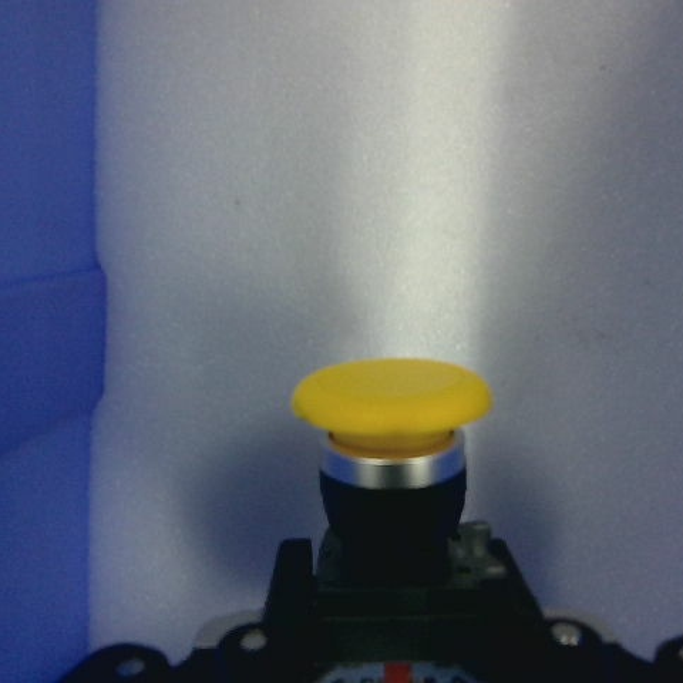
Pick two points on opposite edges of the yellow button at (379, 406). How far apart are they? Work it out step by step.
Actual span: about 4.7 cm
Edge pixels: (293, 406), (490, 406)
Apparent span = 490 - 293 = 197 px
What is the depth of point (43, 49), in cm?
13.1
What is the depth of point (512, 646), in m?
0.116
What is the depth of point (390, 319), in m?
0.166
